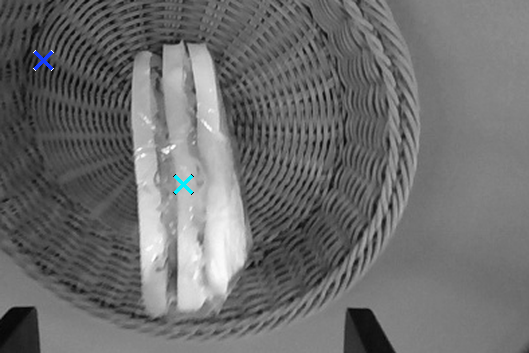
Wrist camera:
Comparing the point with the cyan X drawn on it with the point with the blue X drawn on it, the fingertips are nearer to the point with the cyan X drawn on it.
